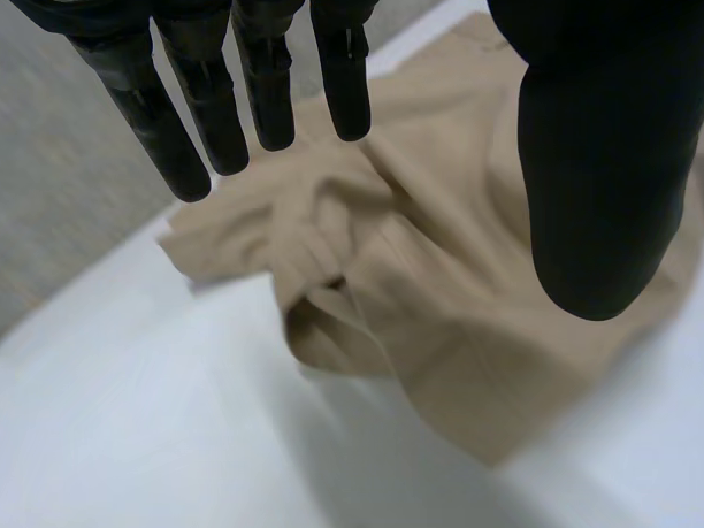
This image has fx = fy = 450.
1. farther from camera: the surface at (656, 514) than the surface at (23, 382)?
No
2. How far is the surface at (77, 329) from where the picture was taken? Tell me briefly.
49.9 cm from the camera.
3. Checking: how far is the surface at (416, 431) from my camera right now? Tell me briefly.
It's 21.1 cm away.
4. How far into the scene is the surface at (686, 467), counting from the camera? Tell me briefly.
15.7 cm, roughly.
